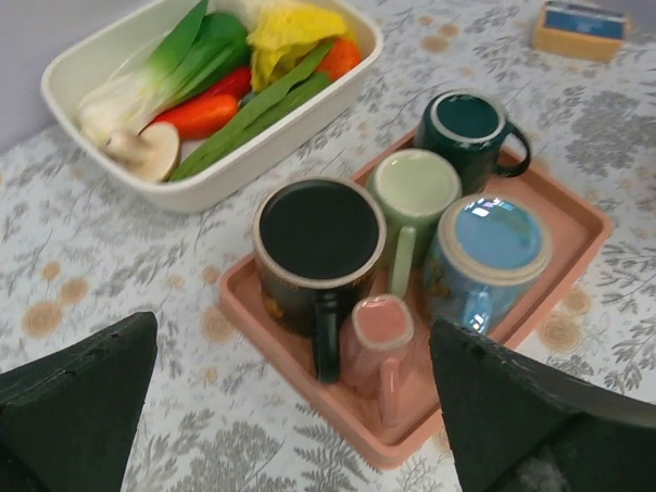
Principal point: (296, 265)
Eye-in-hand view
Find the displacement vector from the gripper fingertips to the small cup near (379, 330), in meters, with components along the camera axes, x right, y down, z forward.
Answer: (0.063, 0.029, 0.192)
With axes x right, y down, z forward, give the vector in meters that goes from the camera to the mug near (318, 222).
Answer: (0.017, -0.034, 0.364)
